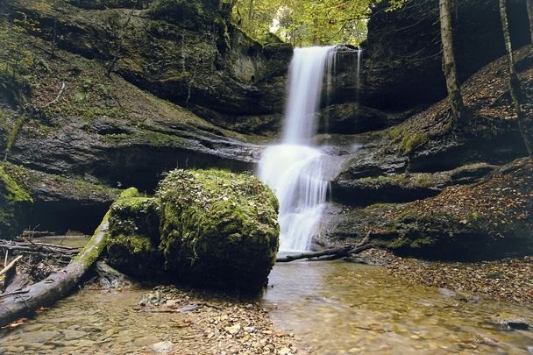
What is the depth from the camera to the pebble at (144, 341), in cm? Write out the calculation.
Edge pixels: (133, 343), (158, 338)
Real span parallel to the image plane ≈ 29.3 cm
Apparent span = √((158 − 133)² + (343 − 338)²) = 25 px
Focal length ≈ 320 px
Distance = focal length × real span ÷ apparent span = 320 × 29.3 ÷ 25 = 375.0 cm
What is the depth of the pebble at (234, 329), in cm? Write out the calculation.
Edge pixels: (225, 331), (241, 326)
Real span parallel to the image plane ≈ 20.5 cm
Apparent span = √((241 − 225)² + (331 − 326)²) = 17 px
Distance = focal length × real span ÷ apparent span = 320 × 20.5 ÷ 17 = 385.9 cm
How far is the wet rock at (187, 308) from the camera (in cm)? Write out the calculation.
Edge pixels: (177, 311), (198, 306)
Real span parallel to the image plane ≈ 31.1 cm
Apparent span = √((198 − 177)² + (311 − 306)²) = 22 px
Distance = focal length × real span ÷ apparent span = 320 × 31.1 ÷ 22 = 452.4 cm
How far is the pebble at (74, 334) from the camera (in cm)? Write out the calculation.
Edge pixels: (63, 334), (86, 334)
Real span parallel to the image plane ≈ 28.2 cm
Apparent span = 86 − 63 = 23 px
Distance = focal length × real span ÷ apparent span = 320 × 28.2 ÷ 23 = 392.3 cm
